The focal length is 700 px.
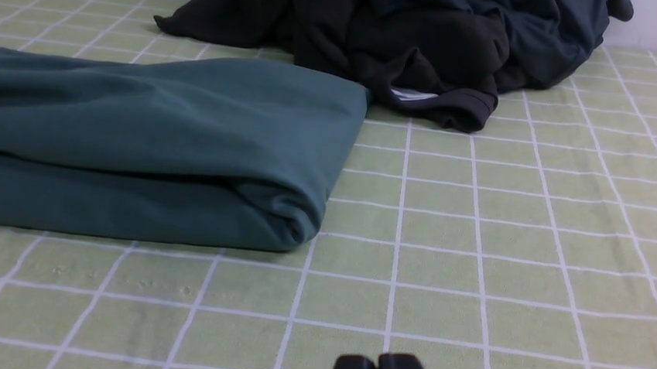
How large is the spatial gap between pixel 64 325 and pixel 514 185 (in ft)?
0.941

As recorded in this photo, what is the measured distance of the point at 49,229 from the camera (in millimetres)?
383

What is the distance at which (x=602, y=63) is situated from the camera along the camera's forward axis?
66.4 centimetres

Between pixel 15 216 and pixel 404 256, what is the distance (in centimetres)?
20.9

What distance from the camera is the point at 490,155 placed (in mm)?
494

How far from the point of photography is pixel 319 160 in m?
0.406

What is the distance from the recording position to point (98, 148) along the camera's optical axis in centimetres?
37.1

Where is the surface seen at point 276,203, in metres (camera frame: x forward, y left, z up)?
(0.365, 0.027, -0.010)

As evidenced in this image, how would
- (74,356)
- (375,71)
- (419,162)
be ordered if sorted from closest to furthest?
(74,356)
(419,162)
(375,71)

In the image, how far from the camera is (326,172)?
0.403 meters

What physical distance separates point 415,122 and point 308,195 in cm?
18.6

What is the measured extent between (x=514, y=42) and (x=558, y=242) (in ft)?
0.712

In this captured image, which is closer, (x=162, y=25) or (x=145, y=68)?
(x=145, y=68)

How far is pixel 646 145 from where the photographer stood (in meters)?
0.522

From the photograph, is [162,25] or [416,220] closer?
[416,220]

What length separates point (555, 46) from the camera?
575 millimetres

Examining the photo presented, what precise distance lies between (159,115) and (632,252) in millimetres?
279

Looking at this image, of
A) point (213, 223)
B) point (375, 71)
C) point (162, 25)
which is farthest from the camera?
point (162, 25)

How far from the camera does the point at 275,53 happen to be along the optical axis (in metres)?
0.648

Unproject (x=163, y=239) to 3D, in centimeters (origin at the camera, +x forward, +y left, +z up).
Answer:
(38.0, 8.8, -3.0)

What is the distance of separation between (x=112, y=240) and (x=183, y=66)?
147 millimetres

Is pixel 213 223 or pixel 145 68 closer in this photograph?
pixel 213 223

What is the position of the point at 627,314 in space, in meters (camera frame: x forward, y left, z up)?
(0.357, -0.155, -0.067)
